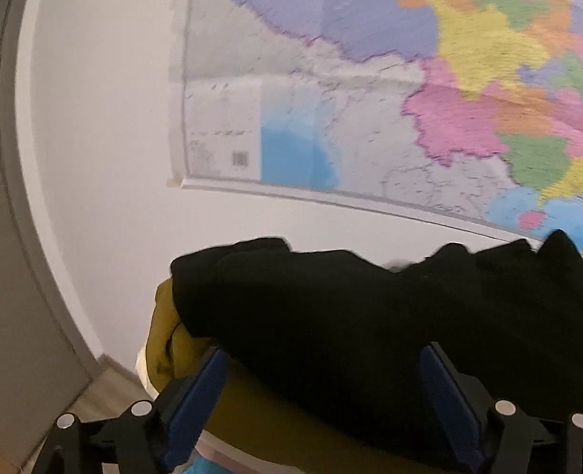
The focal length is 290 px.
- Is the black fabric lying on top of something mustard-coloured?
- Yes, it is.
- What's the spatial distance between the point near <321, 425> and the large coloured map near <464, 61>? No need to be exact.
- My estimate is 38 cm.
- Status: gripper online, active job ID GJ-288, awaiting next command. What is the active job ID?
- GJ-288
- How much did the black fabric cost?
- The photo doesn't show what the black fabric cost.
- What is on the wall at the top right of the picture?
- It's a map with regions in different colours.
- Is the point near <321, 425> nearer than 30 cm to the camera or not?
- yes
